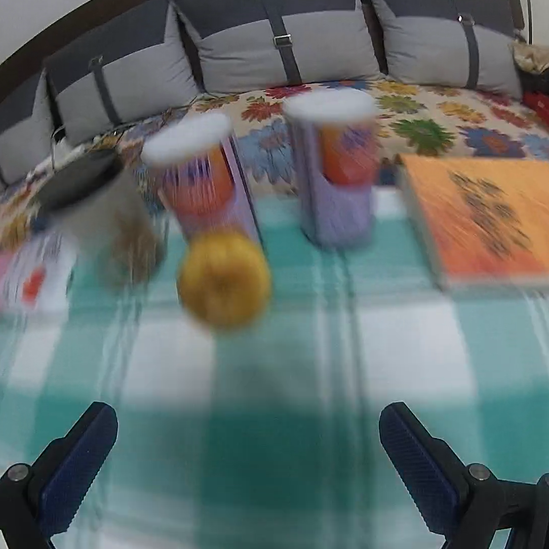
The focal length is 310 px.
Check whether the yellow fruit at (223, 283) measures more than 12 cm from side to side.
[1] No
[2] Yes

1

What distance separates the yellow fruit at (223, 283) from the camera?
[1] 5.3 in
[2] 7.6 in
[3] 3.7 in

2

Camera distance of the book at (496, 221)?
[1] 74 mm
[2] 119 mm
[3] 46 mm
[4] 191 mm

4

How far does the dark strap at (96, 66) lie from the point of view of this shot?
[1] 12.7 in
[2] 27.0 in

2

